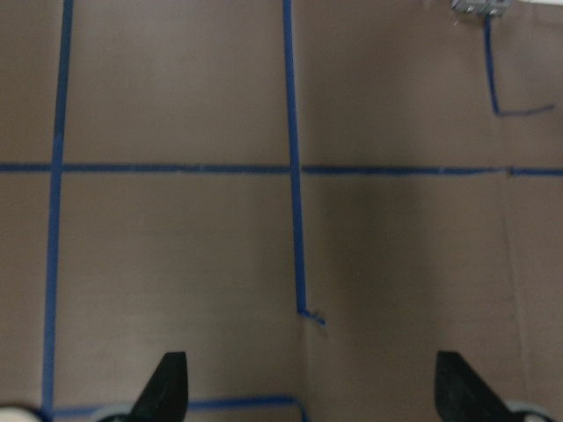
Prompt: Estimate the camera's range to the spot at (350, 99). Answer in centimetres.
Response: ~43.5 centimetres.

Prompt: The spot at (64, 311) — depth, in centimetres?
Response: ~39.1 centimetres.

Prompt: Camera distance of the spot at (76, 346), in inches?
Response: ~15.3 inches.

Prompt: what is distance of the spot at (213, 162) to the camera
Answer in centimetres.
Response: ~41.5 centimetres.

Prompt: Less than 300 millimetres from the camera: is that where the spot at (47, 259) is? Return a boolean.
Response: False

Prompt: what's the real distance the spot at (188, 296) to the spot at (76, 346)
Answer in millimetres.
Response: ~115 millimetres.

